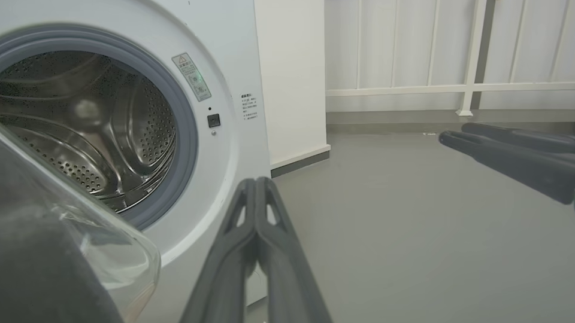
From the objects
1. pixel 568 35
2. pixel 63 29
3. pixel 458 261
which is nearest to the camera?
pixel 63 29

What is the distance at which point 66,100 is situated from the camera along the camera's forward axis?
2.244 ft

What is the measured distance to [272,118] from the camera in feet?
4.090

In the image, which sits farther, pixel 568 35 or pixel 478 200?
pixel 568 35

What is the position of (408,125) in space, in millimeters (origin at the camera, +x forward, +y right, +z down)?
(1670, 667, -201)

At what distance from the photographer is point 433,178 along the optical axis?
1.206m

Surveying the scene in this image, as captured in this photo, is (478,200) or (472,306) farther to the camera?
(478,200)

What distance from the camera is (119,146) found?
77.3cm

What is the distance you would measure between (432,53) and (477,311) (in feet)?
4.104

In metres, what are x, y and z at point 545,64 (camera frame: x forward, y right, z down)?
(1.357, 1.174, -0.443)

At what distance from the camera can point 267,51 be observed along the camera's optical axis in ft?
3.707

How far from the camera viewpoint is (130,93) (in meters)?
0.735

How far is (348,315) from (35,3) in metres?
0.791

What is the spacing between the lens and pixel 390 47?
1.592 m

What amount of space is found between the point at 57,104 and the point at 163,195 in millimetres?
428

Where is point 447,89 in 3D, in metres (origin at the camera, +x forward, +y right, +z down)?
(1.531, 0.806, -0.367)

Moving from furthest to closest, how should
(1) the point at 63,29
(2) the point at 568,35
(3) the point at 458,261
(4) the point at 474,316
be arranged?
1. (2) the point at 568,35
2. (3) the point at 458,261
3. (4) the point at 474,316
4. (1) the point at 63,29

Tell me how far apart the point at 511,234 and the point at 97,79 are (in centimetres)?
121.3

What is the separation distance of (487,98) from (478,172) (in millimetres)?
509

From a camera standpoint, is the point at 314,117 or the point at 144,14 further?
the point at 314,117

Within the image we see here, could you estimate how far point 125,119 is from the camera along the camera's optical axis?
75.9 cm

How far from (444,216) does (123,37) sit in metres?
1.005

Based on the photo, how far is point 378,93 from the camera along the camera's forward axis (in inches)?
67.42
